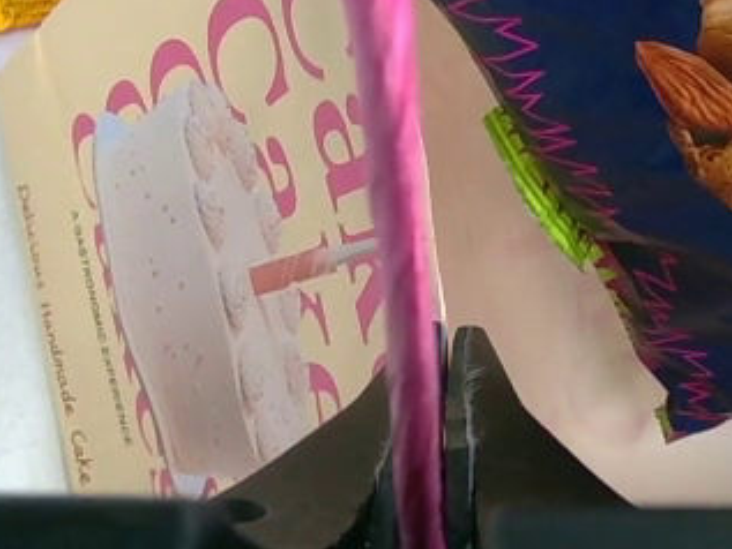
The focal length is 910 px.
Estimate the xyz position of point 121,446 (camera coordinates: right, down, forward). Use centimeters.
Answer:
(-7.8, 5.6, 30.7)

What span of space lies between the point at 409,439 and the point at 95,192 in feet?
0.71

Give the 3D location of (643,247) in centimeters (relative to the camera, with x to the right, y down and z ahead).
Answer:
(5.4, -0.5, 17.2)

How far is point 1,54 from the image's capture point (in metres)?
0.36

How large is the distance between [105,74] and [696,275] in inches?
7.19

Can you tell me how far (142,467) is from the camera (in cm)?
29.7

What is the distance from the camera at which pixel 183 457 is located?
0.27 meters

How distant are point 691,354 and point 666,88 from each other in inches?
2.45

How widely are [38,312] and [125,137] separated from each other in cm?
11.5

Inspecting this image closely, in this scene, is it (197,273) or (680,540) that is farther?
(197,273)

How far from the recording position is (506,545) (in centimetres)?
3.3

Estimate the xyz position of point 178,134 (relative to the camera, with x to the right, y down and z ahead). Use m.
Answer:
(-0.047, -0.036, 0.238)

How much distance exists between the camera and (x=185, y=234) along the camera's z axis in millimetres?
242

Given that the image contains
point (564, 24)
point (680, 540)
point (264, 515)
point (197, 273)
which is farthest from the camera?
point (197, 273)

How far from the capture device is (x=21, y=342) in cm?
35.5

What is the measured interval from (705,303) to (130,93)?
167mm

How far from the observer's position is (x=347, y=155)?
179 millimetres

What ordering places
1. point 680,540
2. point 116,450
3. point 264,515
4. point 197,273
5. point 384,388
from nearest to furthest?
point 680,540, point 264,515, point 384,388, point 197,273, point 116,450

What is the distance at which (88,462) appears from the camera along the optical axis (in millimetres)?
334

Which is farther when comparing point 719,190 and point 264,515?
point 719,190

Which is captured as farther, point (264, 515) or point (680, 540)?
point (264, 515)

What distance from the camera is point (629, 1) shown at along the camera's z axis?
142 millimetres

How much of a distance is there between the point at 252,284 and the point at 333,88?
58 mm
